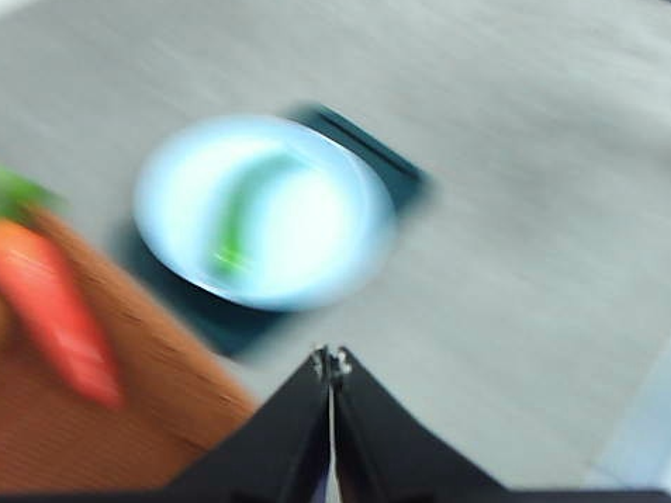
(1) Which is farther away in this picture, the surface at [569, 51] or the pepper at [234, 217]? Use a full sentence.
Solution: Between the surface at [569, 51] and the pepper at [234, 217], the more distant from the lens is the surface at [569, 51].
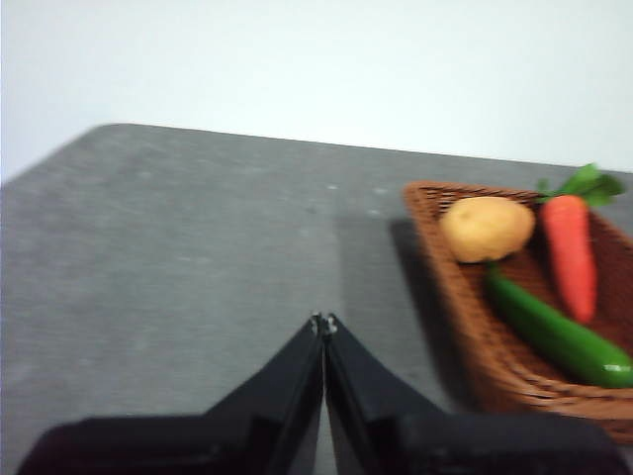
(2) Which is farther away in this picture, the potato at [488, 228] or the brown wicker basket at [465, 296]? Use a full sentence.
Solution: Between the potato at [488, 228] and the brown wicker basket at [465, 296], the more distant from the lens is the potato.
